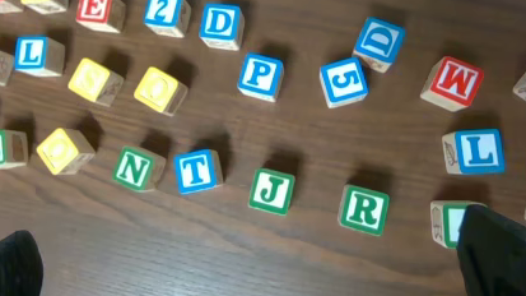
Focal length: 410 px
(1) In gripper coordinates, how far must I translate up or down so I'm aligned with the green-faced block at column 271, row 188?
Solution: 118 millimeters down
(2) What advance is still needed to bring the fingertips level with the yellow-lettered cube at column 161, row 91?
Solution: 242 millimeters
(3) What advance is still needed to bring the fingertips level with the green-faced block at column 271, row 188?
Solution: 186 millimeters
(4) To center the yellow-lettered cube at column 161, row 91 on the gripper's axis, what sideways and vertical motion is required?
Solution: 63 millimeters to the left, 63 millimeters down
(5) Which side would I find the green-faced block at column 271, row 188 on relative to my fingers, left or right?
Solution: right
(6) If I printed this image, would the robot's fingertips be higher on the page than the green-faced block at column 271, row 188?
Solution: no
